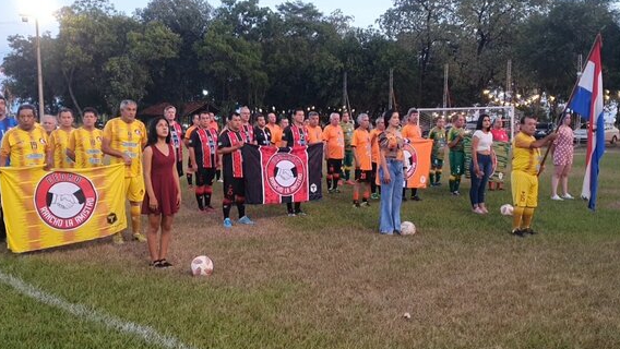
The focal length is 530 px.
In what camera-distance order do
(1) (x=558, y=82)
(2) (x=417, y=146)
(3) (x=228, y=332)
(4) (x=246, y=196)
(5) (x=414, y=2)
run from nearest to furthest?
1. (3) (x=228, y=332)
2. (4) (x=246, y=196)
3. (2) (x=417, y=146)
4. (1) (x=558, y=82)
5. (5) (x=414, y=2)

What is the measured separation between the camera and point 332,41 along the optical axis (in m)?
48.6

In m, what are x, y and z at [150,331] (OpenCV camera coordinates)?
(-1.26, 1.24, 4.19)

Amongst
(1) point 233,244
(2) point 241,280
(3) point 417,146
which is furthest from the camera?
(3) point 417,146

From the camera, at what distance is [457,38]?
143 feet

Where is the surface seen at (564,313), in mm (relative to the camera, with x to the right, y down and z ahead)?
(2265, 1236, 4680)

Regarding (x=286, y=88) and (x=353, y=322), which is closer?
(x=353, y=322)

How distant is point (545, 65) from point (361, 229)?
3164 cm

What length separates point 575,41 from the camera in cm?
3358

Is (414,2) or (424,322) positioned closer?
(424,322)

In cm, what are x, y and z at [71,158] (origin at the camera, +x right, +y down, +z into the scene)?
(-348, -23, 777)

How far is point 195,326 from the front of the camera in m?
4.28

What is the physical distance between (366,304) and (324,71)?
4170cm

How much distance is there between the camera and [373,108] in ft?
159

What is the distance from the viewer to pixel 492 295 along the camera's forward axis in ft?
16.9

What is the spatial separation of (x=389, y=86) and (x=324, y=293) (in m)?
40.4

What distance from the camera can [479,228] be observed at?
8301mm

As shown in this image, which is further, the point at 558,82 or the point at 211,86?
the point at 211,86

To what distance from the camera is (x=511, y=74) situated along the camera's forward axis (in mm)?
41712

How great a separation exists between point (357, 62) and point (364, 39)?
3629 mm

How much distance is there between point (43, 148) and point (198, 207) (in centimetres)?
364

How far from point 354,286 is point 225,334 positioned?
1.71 meters

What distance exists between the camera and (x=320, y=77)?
45.7 metres
